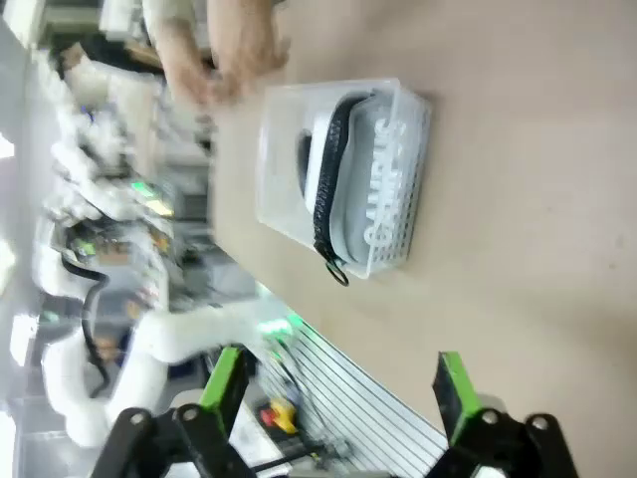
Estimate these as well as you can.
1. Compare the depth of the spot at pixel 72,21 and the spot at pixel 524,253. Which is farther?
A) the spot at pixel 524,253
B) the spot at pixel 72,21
B
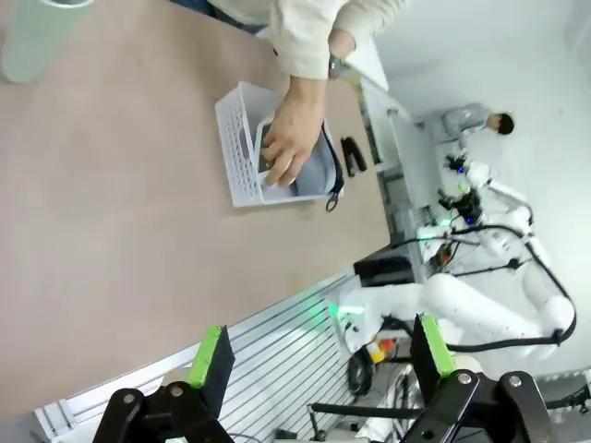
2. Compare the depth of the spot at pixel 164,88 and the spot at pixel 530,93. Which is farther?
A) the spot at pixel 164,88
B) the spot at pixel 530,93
B
